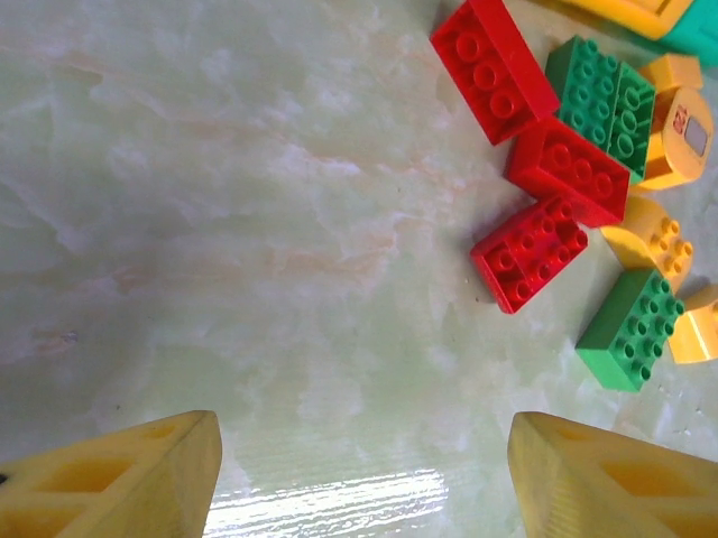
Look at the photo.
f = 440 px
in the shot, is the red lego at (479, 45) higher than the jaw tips Yes.
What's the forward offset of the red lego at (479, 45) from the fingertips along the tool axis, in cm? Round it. Looks like 16 centimeters.
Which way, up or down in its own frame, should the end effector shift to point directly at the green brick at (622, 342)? In the gripper's own frame, the vertical direction toward the green brick at (622, 342) is down.
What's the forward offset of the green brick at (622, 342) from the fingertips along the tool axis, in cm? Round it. Looks like 11 centimeters.
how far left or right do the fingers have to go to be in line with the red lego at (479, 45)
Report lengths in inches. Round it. Looks like 2 inches right.
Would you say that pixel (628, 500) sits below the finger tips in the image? Yes.
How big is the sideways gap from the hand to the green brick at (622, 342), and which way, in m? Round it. Roughly 0.13 meters right for the green brick at (622, 342).
